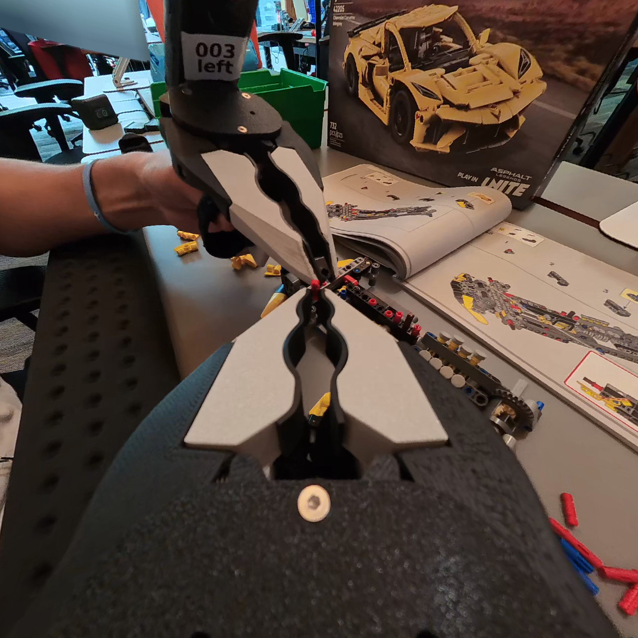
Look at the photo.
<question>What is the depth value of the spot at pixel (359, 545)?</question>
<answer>about 4.4 centimetres</answer>
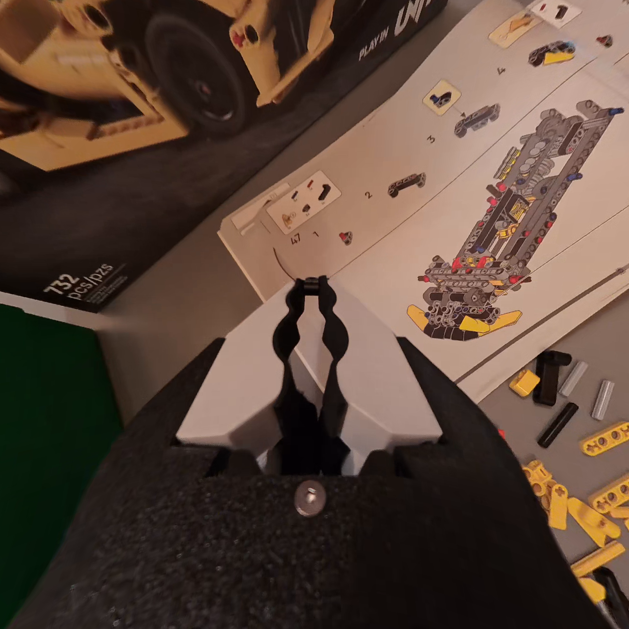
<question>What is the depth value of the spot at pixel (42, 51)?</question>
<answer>about 10.1 centimetres</answer>
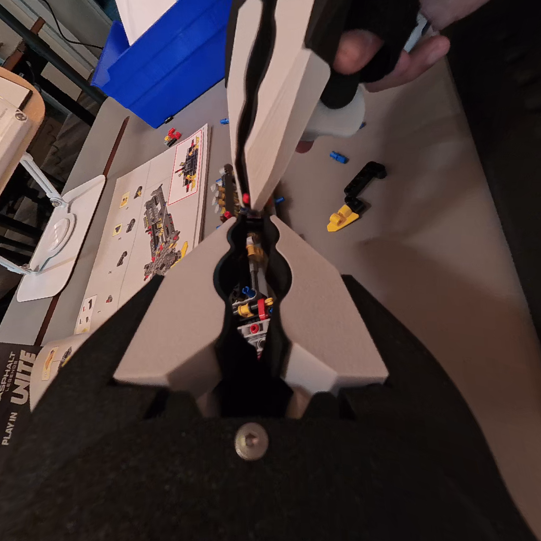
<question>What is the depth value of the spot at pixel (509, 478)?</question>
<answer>about 13.0 centimetres</answer>
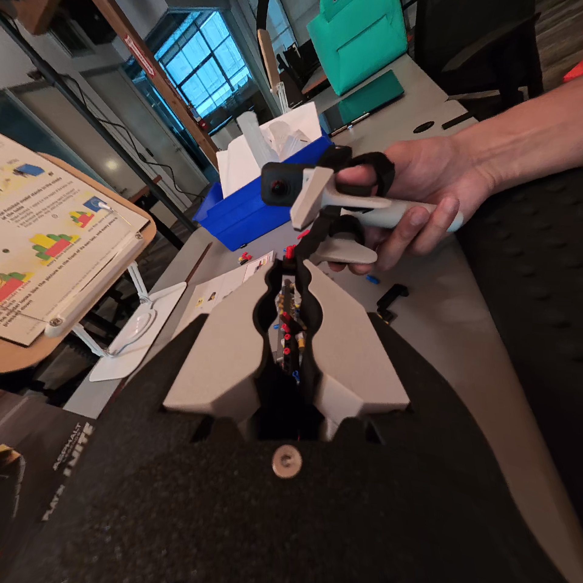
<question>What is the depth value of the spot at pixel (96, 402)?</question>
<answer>about 41.2 centimetres</answer>
